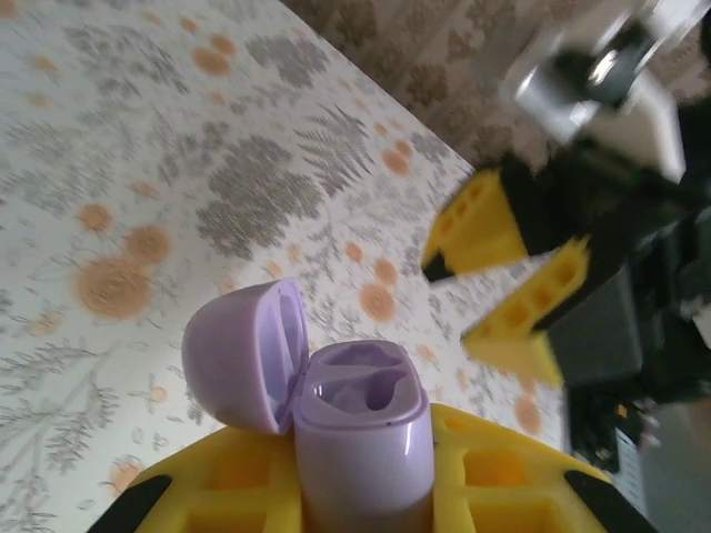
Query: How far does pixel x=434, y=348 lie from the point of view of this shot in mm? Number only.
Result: 422
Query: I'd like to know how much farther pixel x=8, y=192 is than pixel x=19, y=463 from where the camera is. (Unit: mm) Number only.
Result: 61
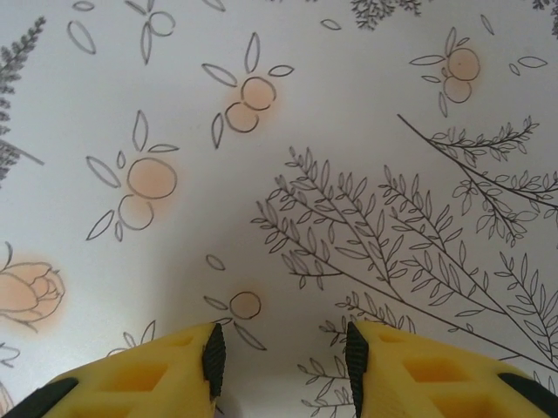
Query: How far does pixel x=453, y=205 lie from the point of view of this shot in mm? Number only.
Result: 101
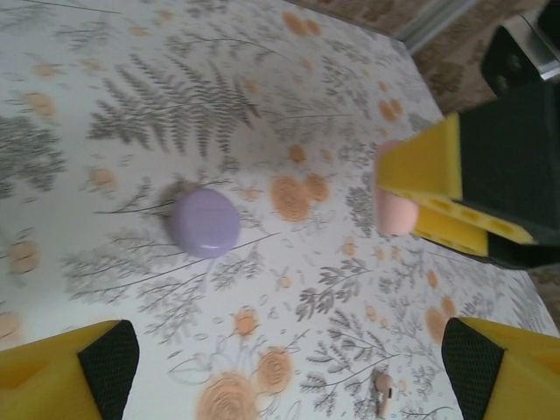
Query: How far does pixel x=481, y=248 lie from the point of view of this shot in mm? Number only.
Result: 186
